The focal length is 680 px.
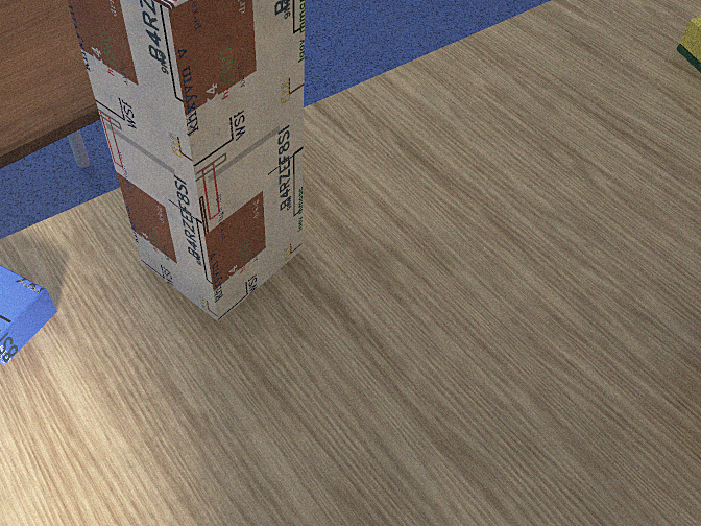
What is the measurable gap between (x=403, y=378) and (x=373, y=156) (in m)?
0.188

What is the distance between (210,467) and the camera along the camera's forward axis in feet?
1.166

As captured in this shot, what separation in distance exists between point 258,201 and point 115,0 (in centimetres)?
13.3

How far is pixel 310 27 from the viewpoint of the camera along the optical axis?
1.942 metres

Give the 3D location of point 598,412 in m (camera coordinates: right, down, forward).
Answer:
(0.141, 0.085, 0.390)

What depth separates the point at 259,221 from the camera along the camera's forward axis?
385 millimetres

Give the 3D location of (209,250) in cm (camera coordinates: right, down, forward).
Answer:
(-7.5, -0.6, 35.9)

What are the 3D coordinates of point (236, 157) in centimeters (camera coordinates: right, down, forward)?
(-5.6, -5.2, 33.3)

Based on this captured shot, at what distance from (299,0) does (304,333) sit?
0.191 m

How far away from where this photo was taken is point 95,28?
0.291 metres

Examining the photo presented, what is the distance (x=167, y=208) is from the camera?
0.357m

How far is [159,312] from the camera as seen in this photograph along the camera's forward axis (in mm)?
413

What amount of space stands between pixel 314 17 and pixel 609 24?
4.797 ft

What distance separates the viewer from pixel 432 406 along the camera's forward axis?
38.6cm

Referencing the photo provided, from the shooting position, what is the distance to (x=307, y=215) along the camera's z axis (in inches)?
18.50

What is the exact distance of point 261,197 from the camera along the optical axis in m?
0.372
